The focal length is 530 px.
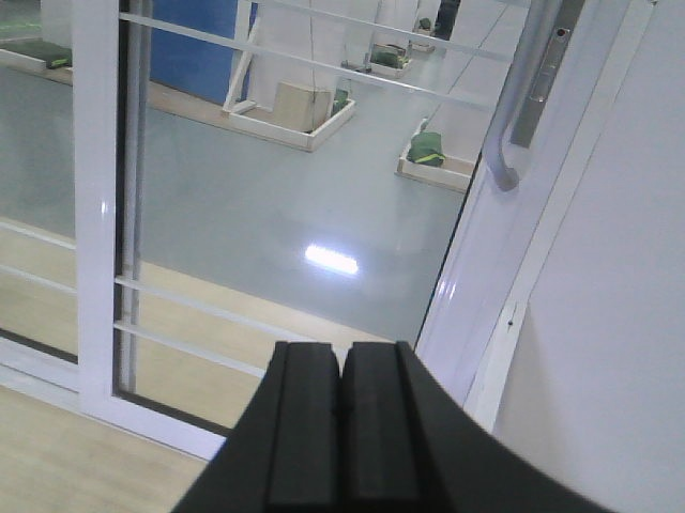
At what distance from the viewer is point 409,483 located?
0.076 m

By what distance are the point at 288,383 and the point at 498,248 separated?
76.6cm

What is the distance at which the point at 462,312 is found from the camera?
0.871 metres

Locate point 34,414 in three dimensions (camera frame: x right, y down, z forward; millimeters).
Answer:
(-626, 361, 1111)

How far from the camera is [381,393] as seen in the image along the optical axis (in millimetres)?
96

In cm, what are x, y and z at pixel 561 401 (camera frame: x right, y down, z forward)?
(34.1, 24.5, 81.1)

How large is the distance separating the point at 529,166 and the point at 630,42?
0.196 metres

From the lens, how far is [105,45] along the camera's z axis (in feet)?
2.743

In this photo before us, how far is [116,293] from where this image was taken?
3.502 ft

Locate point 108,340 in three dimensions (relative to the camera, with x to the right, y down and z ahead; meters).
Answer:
(-0.477, 0.209, 1.115)

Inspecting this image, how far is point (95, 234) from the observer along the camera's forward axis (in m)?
1.005

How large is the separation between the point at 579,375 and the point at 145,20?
853 millimetres

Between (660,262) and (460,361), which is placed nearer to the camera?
(660,262)

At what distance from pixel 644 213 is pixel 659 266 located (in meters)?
0.087

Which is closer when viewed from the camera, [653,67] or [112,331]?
[653,67]

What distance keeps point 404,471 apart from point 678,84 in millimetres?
729

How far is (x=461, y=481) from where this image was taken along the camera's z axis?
69 millimetres

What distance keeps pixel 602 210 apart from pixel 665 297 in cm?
14.4

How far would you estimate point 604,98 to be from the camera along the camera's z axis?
0.708 m

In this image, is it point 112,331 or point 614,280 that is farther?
point 112,331

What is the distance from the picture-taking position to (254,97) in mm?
853

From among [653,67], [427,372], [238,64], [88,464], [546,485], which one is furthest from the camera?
[88,464]

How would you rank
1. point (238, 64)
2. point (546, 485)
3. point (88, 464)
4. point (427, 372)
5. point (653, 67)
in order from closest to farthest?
point (546, 485) < point (427, 372) < point (653, 67) < point (238, 64) < point (88, 464)
